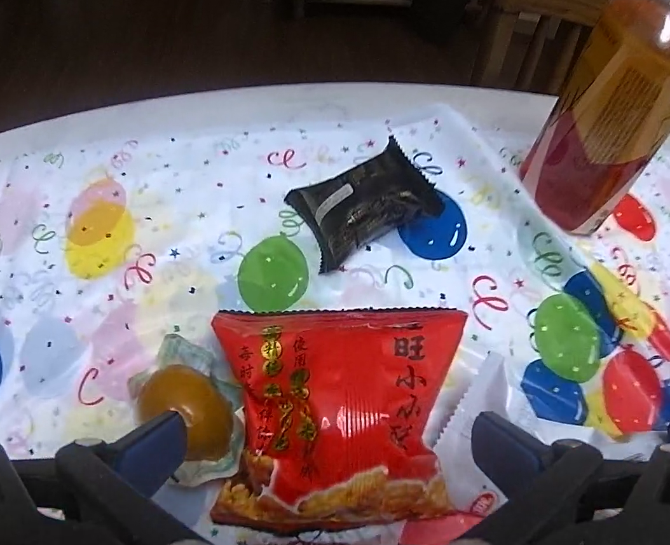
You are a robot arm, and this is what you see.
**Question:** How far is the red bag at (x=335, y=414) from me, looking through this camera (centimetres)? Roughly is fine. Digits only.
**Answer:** 16

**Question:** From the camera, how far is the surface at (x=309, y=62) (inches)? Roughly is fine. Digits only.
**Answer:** 58

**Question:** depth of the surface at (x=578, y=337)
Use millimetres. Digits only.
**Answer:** 239

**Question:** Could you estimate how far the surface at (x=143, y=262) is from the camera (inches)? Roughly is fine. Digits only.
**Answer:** 10

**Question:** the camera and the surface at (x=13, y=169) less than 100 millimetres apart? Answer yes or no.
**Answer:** No

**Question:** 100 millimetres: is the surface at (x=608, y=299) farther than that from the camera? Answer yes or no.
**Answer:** Yes

